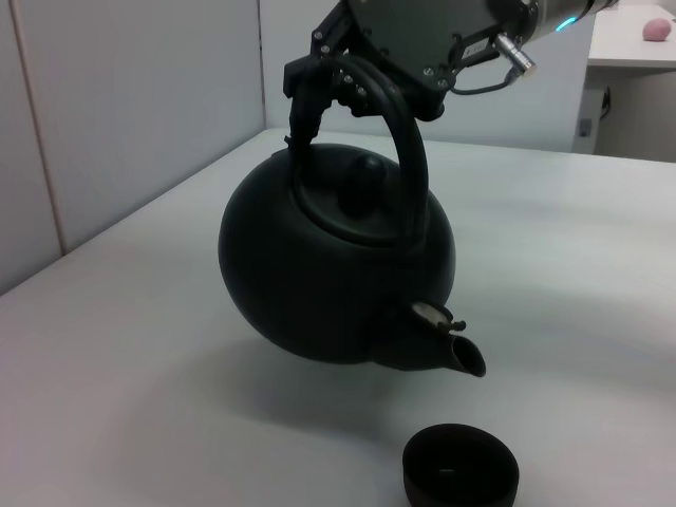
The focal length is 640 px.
The teapot at <338, 265> lies at roughly 30.3 cm from the camera.
The surface at <562, 179> sits 69.0 cm from the camera.
The surface at <527, 233> has a depth from the camera of 57.3 cm.
Going straight from the teacup at <459, 469> to the teapot at <338, 265> covers 11.4 cm.
The teacup at <459, 469> is at a depth of 31.0 cm.
The camera sees the surface at <131, 374> at a depth of 40.0 cm.
From the viewpoint of this photo, the surface at <426, 258> is 31.5 cm away.
